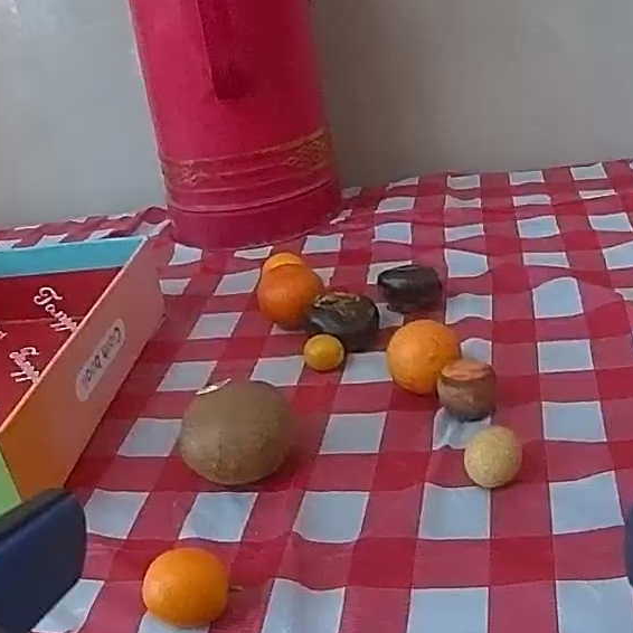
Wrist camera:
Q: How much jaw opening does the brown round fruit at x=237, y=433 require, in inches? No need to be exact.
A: About 2 in.
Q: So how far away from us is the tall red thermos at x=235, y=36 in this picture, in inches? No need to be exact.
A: 23 in or so.
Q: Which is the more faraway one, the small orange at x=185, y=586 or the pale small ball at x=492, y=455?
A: That's the pale small ball.
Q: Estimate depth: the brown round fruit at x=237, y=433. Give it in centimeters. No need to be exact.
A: About 37 cm.
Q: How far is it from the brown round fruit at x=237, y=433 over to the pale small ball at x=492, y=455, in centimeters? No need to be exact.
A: Looks like 11 cm.
